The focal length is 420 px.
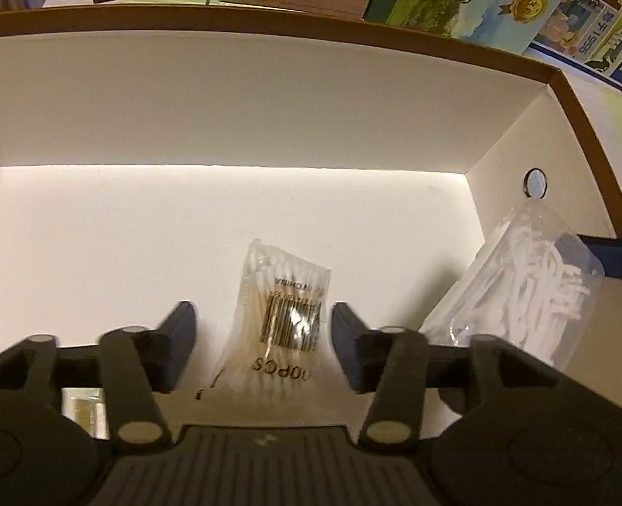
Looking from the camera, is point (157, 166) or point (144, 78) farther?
point (157, 166)

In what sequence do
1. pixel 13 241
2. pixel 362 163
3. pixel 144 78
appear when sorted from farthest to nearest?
pixel 362 163 > pixel 13 241 > pixel 144 78

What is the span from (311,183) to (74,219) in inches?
5.64

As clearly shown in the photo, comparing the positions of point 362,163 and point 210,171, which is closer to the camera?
point 210,171

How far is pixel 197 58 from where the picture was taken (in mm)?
163

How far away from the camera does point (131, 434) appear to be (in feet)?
0.20

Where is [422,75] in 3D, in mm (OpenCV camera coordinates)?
(57, -86, 193)

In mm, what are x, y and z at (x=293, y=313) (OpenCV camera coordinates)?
(-8, 28, 199)

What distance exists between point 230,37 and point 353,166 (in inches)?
5.13

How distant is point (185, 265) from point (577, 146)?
8.86 inches

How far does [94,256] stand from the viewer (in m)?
0.21

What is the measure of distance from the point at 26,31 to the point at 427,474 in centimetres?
19.4

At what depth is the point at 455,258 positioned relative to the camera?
0.27 metres

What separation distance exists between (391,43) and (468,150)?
11.9 cm

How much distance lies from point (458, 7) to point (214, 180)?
292mm

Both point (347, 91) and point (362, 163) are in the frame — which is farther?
point (362, 163)

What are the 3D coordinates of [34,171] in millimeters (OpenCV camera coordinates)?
(-164, -45, 211)

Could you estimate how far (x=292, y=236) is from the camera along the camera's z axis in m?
0.24

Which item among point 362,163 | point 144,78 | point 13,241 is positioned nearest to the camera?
point 144,78

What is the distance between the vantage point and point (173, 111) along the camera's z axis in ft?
0.63

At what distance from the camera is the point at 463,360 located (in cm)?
9.5

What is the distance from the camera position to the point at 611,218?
17.8cm

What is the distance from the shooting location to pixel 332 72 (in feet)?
0.61
